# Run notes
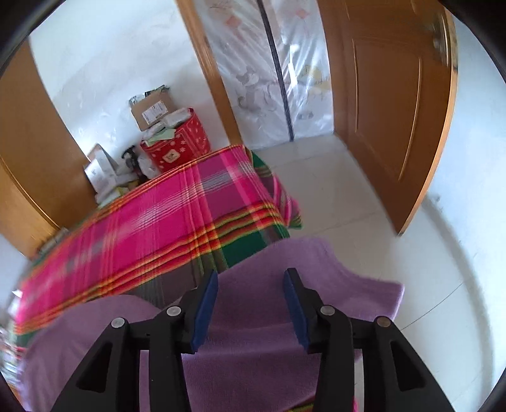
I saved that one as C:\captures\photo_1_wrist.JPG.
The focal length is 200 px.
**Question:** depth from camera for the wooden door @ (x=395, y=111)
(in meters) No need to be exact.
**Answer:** about 0.55m

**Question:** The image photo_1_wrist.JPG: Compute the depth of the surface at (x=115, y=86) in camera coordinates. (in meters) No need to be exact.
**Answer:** about 0.67m

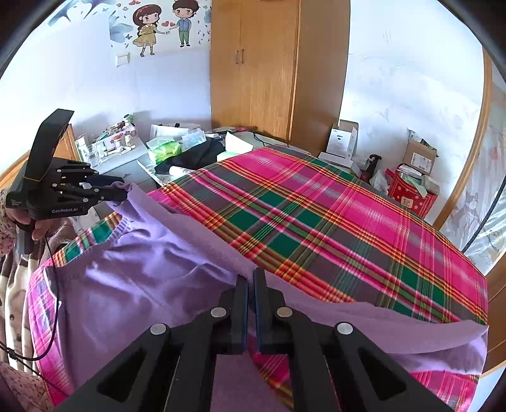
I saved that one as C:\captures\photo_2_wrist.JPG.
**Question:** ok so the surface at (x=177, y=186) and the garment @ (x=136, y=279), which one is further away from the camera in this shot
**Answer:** the surface at (x=177, y=186)

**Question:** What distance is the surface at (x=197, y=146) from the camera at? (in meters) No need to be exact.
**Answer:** about 0.76m

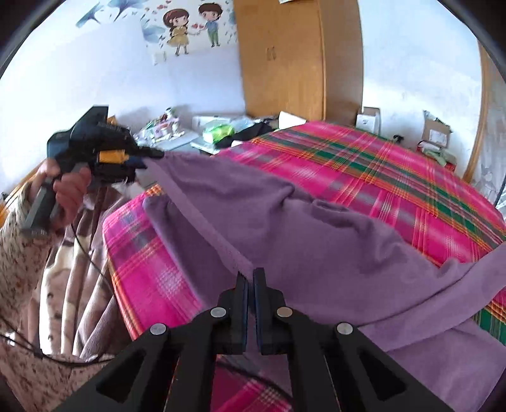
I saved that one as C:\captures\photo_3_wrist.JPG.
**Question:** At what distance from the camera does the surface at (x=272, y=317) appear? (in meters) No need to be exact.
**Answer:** about 0.08m

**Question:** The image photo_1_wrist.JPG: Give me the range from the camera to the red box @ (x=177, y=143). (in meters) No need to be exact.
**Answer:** about 0.78m

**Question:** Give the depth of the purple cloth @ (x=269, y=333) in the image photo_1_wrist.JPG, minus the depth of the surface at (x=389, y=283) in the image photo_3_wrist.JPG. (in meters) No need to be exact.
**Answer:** -0.04m

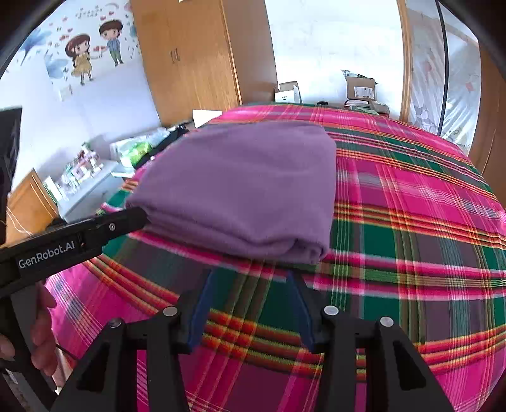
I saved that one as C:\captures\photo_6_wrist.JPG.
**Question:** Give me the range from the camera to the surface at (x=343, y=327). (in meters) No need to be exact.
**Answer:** about 0.06m

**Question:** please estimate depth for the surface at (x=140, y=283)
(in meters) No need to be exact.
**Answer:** about 0.16m

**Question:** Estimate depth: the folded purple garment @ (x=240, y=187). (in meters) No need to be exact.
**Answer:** about 0.17m

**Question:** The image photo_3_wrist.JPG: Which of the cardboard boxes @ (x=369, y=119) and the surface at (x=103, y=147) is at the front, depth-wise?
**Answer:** the surface at (x=103, y=147)

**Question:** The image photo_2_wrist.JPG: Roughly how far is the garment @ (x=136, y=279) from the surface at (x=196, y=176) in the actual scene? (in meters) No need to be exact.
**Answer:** about 0.26m

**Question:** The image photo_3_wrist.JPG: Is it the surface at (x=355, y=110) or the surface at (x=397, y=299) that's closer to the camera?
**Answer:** the surface at (x=397, y=299)

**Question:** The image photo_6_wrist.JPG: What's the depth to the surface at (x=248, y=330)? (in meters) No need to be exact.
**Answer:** about 0.12m

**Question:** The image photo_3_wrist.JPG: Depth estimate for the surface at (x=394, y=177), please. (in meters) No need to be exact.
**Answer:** about 0.31m

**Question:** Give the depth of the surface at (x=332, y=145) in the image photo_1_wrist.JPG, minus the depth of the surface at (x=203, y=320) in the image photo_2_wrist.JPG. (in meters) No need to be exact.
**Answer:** 1.24m

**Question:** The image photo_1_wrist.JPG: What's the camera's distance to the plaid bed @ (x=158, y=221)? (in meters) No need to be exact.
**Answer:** about 0.19m

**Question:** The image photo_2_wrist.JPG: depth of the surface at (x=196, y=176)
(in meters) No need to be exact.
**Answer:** about 0.40m

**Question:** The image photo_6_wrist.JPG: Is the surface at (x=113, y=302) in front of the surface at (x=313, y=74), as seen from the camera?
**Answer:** yes

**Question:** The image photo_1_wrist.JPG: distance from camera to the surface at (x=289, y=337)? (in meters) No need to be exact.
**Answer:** about 0.10m

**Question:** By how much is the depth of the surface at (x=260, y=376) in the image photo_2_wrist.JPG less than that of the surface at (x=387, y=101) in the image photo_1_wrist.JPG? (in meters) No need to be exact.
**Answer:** 0.43m

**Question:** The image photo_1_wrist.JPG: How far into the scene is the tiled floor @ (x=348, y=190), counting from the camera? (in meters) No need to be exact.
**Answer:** about 1.03m

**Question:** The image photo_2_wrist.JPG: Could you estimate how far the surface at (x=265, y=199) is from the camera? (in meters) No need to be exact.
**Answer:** about 0.35m

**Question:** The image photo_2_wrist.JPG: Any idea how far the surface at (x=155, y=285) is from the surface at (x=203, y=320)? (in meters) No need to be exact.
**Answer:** about 0.17m

